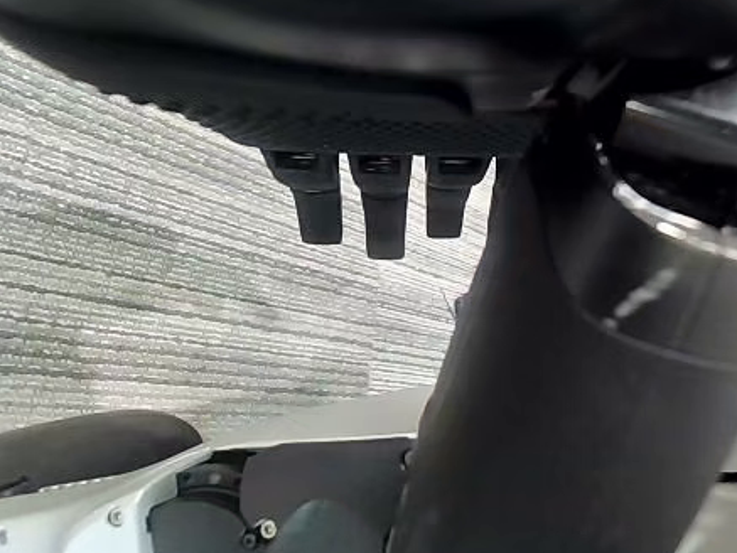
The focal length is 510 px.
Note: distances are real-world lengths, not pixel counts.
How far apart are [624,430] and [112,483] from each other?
126 millimetres

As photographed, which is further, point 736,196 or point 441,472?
point 441,472

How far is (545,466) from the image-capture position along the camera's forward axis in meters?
0.070

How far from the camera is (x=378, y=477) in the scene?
0.430 ft

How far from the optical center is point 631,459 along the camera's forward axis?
0.214 ft

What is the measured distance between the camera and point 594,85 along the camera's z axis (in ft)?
0.187

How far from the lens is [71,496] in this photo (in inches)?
5.52

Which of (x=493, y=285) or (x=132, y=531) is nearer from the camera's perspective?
(x=493, y=285)

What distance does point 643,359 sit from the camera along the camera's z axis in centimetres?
6.0

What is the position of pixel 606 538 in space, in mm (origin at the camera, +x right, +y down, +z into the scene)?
(34, 37, 72)

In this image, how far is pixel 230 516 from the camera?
131 millimetres

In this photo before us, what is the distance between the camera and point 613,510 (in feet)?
0.227

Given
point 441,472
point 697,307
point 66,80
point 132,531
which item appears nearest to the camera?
point 697,307

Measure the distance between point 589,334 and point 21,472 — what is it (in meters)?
0.186

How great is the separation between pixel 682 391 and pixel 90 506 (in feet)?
0.436

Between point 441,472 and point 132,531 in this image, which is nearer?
point 441,472

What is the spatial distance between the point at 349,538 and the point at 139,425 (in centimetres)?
12.8

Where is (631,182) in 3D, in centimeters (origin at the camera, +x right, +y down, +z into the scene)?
(3.3, -1.2, 6.1)

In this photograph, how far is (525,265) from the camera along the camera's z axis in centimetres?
6.6

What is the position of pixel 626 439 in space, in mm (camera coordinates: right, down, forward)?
(34, 21, 64)

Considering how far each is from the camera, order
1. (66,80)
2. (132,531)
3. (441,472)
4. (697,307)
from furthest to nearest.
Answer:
(66,80), (132,531), (441,472), (697,307)

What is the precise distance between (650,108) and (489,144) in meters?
0.025
